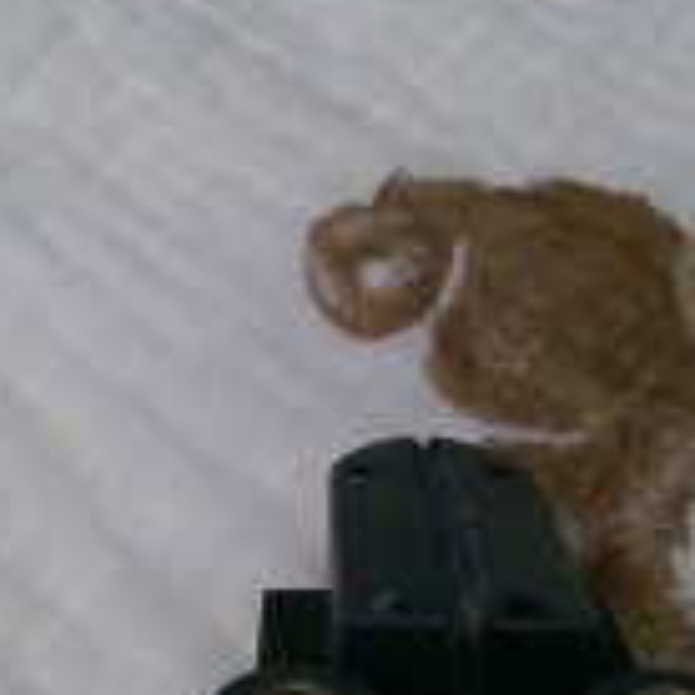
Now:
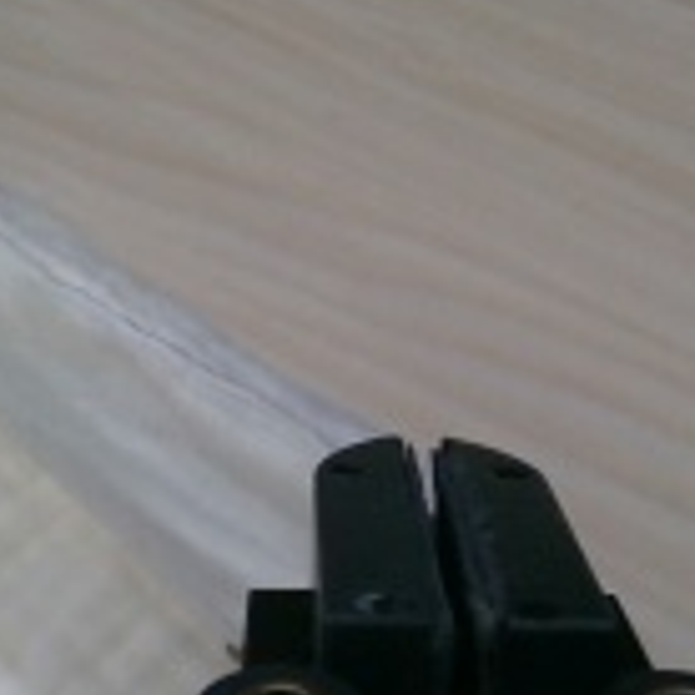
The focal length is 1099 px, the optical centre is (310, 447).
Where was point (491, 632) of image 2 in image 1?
on the gripper
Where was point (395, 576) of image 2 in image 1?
on the gripper
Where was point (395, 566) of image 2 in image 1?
on the gripper
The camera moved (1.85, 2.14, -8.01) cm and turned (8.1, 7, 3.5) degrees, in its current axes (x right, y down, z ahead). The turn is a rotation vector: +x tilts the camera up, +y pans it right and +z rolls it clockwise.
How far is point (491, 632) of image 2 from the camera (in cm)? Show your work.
Same point in image 1: it moves with the camera, so can't triangulate
Depth ~ 7.5 cm
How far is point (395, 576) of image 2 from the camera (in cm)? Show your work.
Same point in image 1: it moves with the camera, so can't triangulate
Depth ~ 8.2 cm
